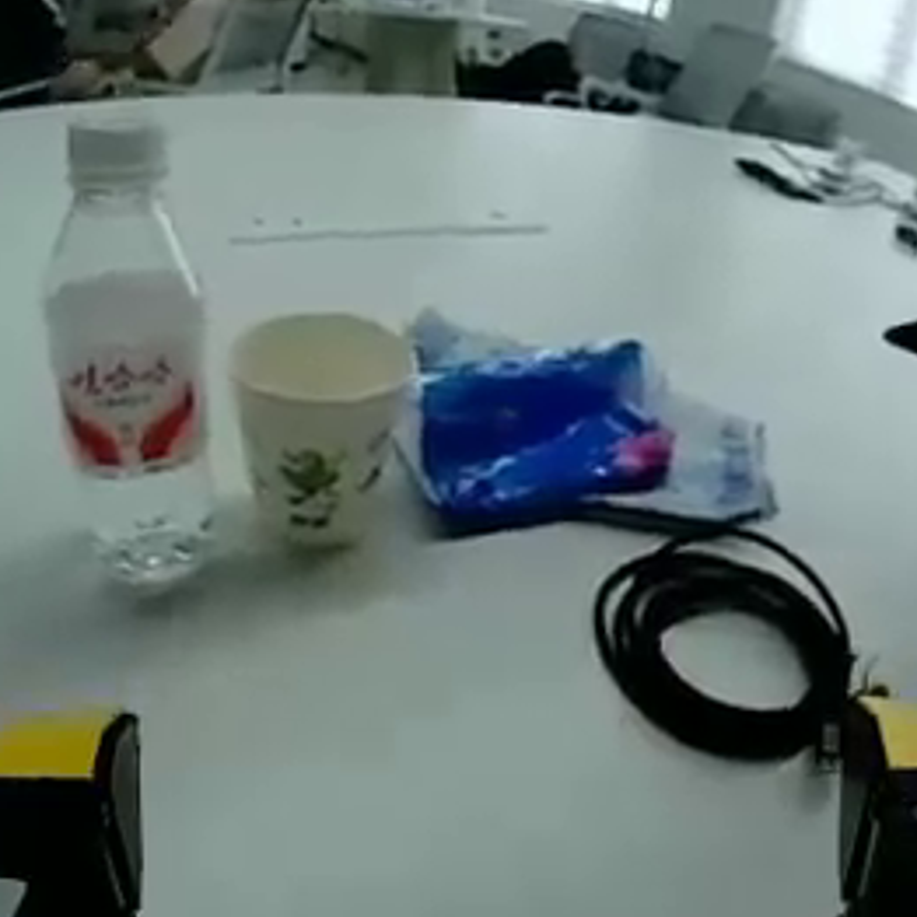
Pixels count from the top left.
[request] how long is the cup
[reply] Approximately 9.9 centimeters
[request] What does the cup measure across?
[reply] Approximately 5.6 centimeters
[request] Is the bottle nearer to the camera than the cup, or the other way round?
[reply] The bottle
